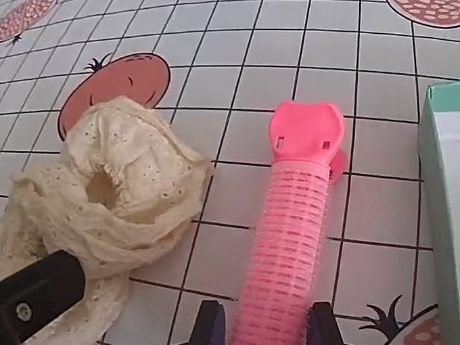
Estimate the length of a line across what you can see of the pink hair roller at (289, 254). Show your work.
Physical span ≈ 2.1 cm
Opposite edges: (253, 248), (317, 260)
Apparent span = √((317 − 253)² + (260 − 248)²) = 65 px
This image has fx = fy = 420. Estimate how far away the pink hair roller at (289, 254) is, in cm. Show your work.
Depth = focal length × physical span ÷ apparent span = 420 × 2.1 ÷ 65 = 13.6 cm
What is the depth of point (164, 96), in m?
0.211
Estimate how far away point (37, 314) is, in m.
0.108
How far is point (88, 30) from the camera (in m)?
0.258
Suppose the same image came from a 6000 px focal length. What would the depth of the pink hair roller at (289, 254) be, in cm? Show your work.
Depth = focal length × physical span ÷ apparent span = 6000 × 2.1 ÷ 65 = 193.8 cm
